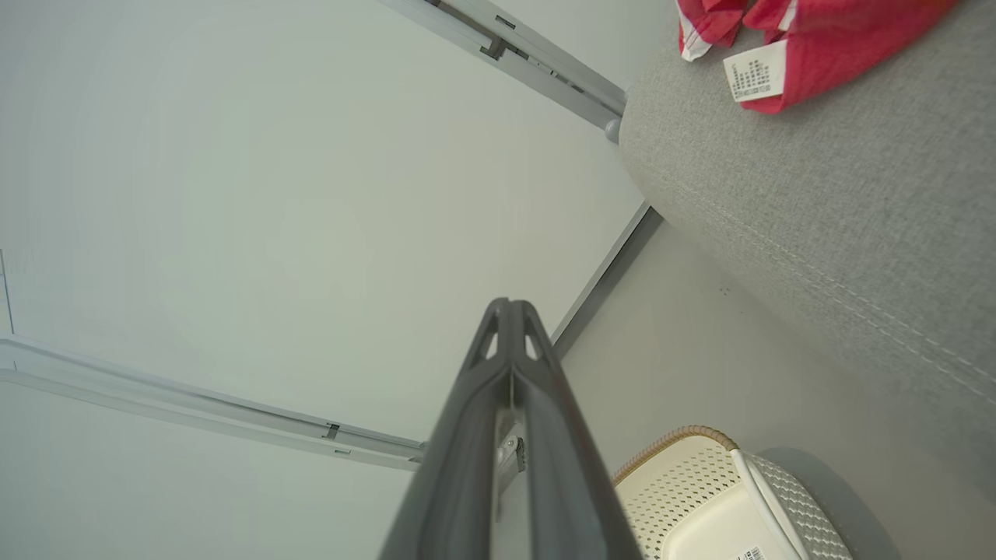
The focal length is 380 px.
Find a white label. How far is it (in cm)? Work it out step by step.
Position in the image: (755, 67)
Endpoints: (754, 49), (766, 96)
Apparent size = sqrt((766 - 754)**2 + (96 - 49)**2) = 49 px
Actual size ~ 2.5 cm
Depth = focal length * actual size / apparent size = 380 * 2.5 / 49 = 19.4 cm
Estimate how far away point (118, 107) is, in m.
0.625
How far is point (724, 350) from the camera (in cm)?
59.0
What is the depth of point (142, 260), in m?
0.758
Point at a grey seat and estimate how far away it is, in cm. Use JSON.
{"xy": [831, 193], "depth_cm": 18.6}
